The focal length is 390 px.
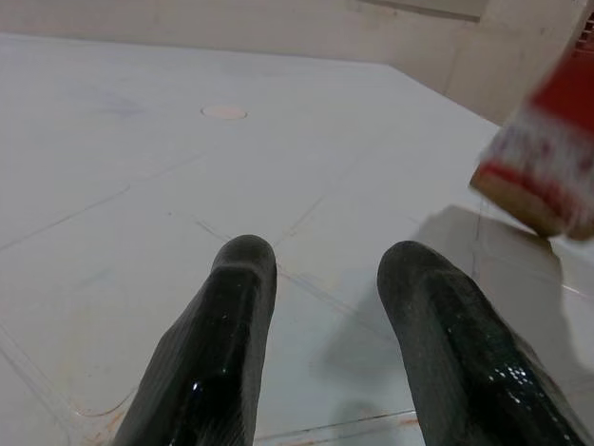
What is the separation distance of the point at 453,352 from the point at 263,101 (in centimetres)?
44.7

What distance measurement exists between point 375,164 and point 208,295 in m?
0.293

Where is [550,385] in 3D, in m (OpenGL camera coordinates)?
(0.039, -0.025, -0.058)

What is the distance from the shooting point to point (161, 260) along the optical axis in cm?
19.5

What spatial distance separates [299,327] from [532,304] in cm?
13.1

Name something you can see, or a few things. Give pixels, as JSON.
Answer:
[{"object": "carton", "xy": [555, 159]}]

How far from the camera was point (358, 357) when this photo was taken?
0.158 metres

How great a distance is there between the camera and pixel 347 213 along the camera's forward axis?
0.259 m

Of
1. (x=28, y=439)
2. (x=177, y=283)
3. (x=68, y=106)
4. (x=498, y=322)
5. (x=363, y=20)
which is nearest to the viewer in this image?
(x=498, y=322)

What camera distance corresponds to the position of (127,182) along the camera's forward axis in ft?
0.849

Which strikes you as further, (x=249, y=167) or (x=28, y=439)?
(x=249, y=167)

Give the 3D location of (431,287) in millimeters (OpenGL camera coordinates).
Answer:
(27, -13, -75)

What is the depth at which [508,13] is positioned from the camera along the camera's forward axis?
860 millimetres

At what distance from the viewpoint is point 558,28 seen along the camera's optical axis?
2.960ft

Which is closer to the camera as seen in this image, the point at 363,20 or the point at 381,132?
the point at 381,132

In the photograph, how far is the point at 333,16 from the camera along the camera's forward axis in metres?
0.820

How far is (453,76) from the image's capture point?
2.973ft

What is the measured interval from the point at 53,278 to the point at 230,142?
0.201 meters
